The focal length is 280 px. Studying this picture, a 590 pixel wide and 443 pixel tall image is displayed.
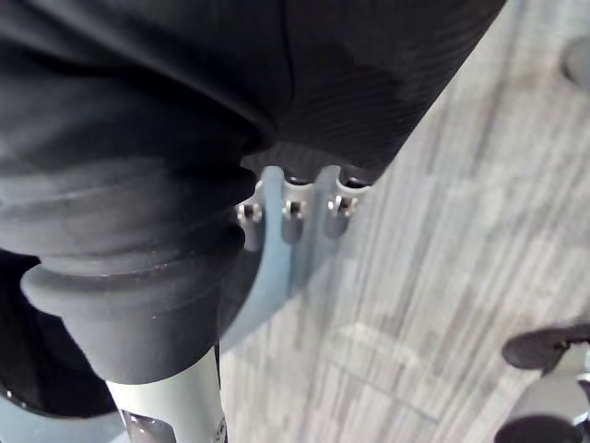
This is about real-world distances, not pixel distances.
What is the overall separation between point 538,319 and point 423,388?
14.22 inches

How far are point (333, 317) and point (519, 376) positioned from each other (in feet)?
1.499

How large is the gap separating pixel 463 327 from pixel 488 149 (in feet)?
1.322

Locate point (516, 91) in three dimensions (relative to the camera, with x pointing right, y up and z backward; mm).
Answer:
(379, 233, -456)

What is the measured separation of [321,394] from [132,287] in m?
1.166

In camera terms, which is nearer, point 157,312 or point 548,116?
point 157,312

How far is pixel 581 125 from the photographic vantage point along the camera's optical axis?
0.429 metres

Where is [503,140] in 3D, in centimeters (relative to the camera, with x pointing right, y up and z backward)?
(38.2, 16.3, -49.1)

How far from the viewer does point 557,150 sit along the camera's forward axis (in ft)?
1.498

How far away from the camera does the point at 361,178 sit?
0.118 m

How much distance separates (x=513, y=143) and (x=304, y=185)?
524 mm

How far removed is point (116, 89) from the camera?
4.6cm

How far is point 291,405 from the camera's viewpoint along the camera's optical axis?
1.196 metres

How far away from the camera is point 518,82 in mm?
451

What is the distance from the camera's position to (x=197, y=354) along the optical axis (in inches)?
3.17

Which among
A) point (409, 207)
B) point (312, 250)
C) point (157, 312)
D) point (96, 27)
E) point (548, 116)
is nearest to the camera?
point (96, 27)

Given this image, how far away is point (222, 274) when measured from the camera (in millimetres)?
73

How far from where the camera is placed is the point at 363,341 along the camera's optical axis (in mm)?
832

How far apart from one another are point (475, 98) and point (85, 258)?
61.8 cm

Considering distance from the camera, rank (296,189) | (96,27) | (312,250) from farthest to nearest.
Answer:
(312,250) → (296,189) → (96,27)

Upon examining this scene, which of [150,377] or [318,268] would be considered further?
[318,268]

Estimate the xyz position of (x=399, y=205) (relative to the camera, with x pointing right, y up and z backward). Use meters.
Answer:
(0.252, 0.062, -0.627)

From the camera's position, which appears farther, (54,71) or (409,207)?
(409,207)
